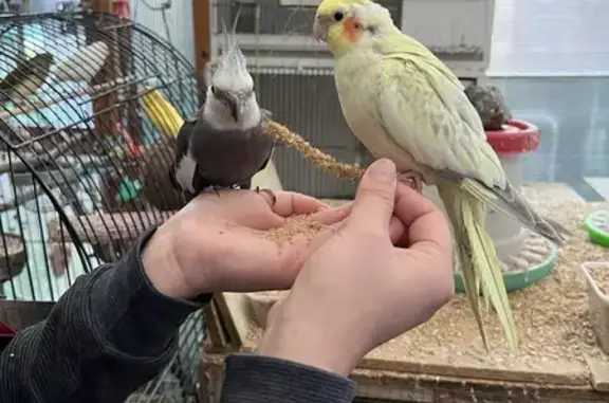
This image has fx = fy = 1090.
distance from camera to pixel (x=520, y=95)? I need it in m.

1.74 m

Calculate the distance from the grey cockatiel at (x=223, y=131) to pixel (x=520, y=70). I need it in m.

0.91 m

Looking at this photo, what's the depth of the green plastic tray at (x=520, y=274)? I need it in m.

1.30 m

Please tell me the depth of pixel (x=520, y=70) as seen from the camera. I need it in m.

1.72 m

